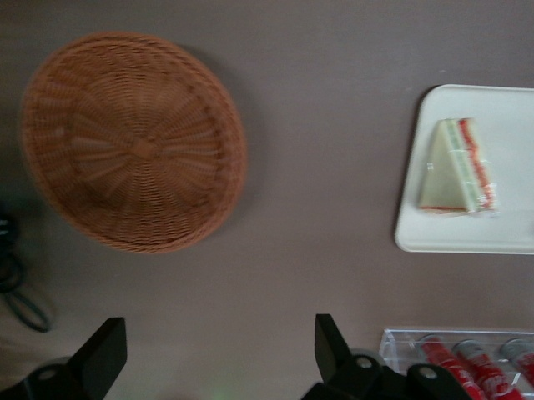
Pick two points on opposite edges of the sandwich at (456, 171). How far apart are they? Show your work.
Real size: about 14.6 cm
Edges: (456, 119), (456, 212)
Apparent size = 212 - 119 = 93 px
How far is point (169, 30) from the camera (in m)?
0.423
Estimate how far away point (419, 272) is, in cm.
56.5
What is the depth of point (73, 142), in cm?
46.0
